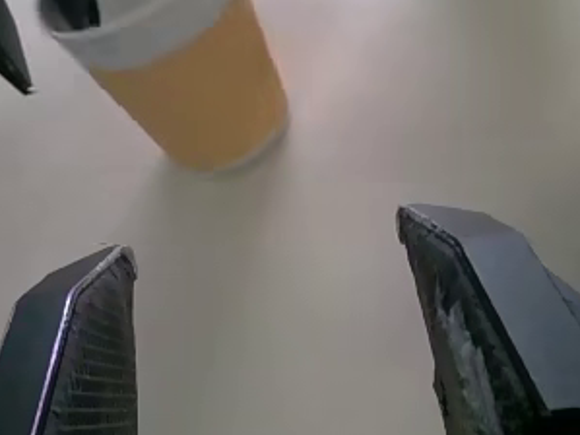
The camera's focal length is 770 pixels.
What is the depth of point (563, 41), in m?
0.280
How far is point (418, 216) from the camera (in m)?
0.092
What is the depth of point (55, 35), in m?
0.267
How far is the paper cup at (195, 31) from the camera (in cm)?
28.3
